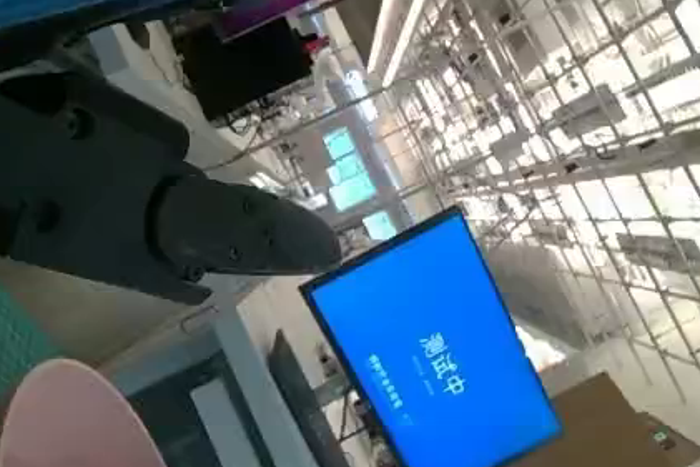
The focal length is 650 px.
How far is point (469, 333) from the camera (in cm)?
127.1
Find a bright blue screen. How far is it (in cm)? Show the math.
Pixel: (438, 373)
Edges: (361, 398), (509, 319)
Size in the image = √((509 − 361)² + (398 − 319)²) = 168 px
Physical size ≈ 32.7 cm
Distance from the camera = focal length × physical size / size in the image = 650 × 32.7 / 168 = 126.5 cm
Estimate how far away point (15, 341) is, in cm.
50.7
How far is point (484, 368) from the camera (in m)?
1.28
